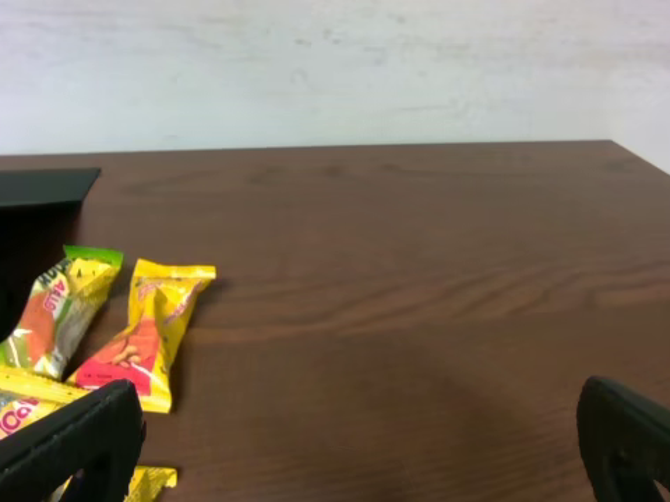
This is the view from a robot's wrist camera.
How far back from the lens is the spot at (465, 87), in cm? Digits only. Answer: 60
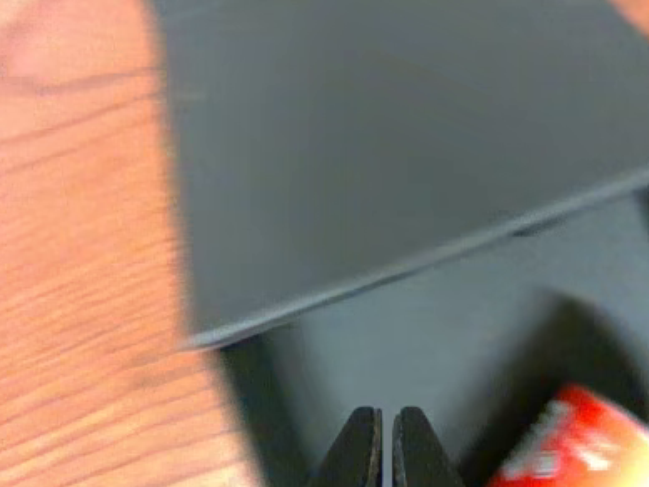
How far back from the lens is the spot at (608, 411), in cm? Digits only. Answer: 19
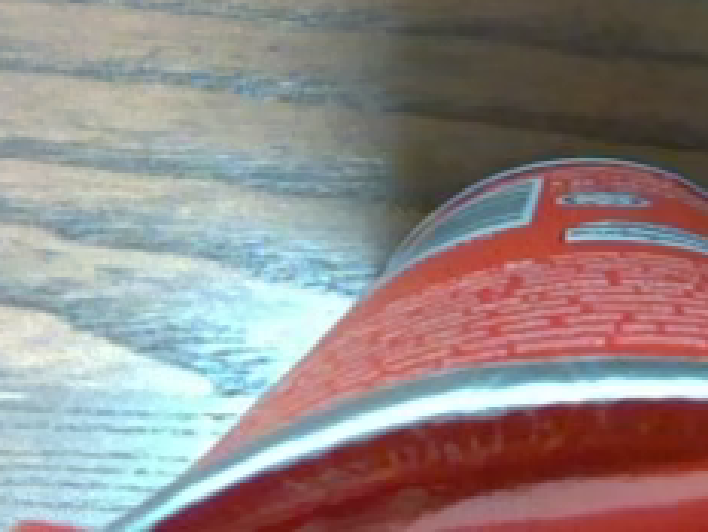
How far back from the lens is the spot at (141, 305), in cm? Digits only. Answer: 16
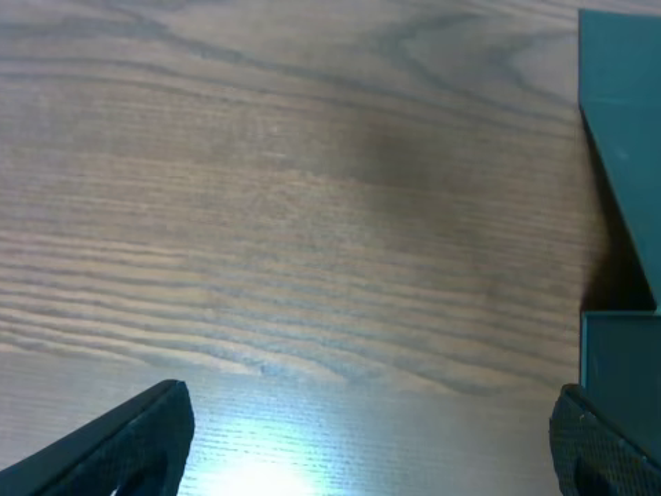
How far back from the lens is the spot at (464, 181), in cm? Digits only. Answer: 32
